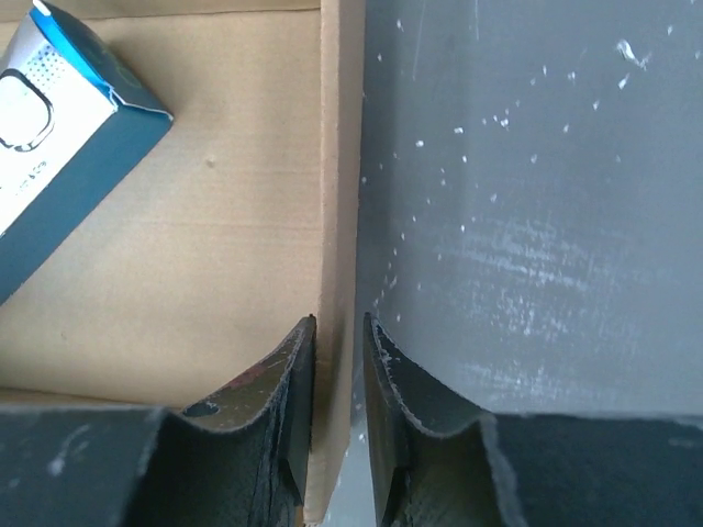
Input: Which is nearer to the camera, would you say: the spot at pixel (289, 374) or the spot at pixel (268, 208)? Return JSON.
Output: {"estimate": "spot at pixel (289, 374)"}
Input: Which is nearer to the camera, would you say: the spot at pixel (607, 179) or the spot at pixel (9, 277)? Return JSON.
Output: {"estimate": "spot at pixel (607, 179)"}
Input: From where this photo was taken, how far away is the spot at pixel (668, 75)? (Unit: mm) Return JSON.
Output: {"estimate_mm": 155}
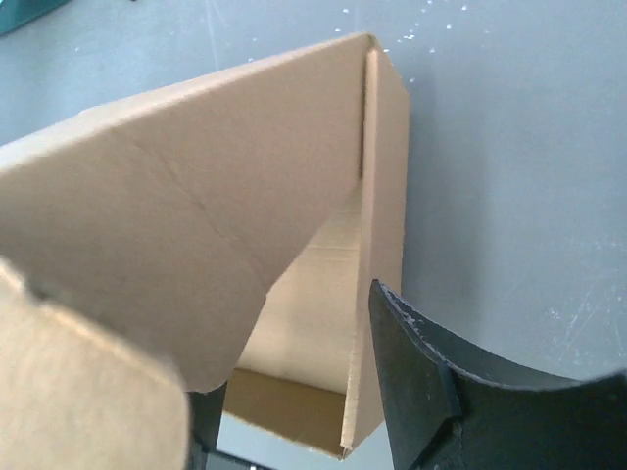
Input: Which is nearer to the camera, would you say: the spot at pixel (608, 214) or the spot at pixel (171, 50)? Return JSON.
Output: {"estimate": "spot at pixel (608, 214)"}
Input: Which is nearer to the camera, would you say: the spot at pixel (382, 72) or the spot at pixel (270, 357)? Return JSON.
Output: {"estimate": "spot at pixel (382, 72)"}
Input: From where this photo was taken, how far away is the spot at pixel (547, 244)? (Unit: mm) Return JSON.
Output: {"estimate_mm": 191}
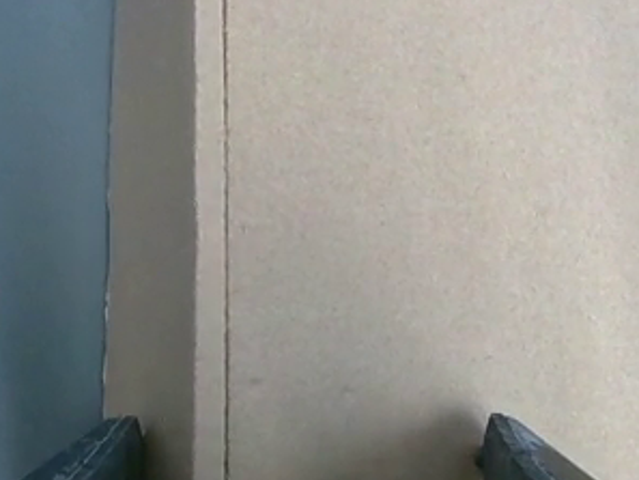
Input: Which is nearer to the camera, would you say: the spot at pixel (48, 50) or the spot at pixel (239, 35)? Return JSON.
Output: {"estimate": "spot at pixel (239, 35)"}
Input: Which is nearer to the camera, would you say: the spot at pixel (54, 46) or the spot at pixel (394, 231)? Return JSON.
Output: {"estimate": "spot at pixel (394, 231)"}
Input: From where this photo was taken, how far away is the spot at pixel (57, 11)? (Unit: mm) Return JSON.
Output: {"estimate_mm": 194}
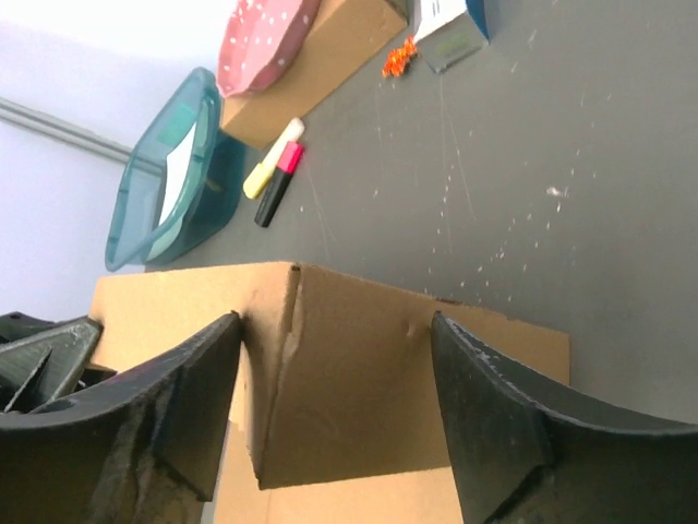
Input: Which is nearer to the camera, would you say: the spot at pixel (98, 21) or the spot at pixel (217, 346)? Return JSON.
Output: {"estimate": "spot at pixel (217, 346)"}
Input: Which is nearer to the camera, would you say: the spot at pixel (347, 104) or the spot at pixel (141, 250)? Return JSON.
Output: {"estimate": "spot at pixel (347, 104)"}
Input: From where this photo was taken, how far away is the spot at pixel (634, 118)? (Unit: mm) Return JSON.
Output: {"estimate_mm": 233}
